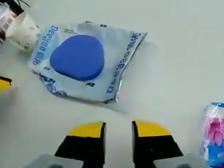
Q1. I want to know how far point (94, 135) is from point (124, 61). (in meters) Round it. Answer in JSON.
A1. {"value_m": 0.12}

Q2. I want to know how far point (18, 91) is from point (209, 140). (in meters) Round it. Answer in JSON.
A2. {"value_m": 0.33}

Q3. I want to know how far point (132, 59) is from point (206, 135). (in meters) Round it. Answer in JSON.
A3. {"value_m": 0.13}

